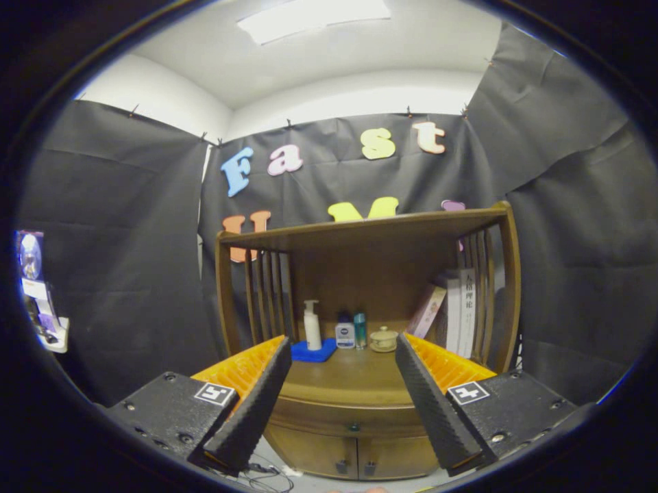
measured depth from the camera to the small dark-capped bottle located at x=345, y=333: 62.1 cm
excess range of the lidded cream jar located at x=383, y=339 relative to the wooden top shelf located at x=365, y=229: 18.0 cm
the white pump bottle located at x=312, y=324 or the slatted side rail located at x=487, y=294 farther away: The white pump bottle
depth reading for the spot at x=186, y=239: 109.7 cm
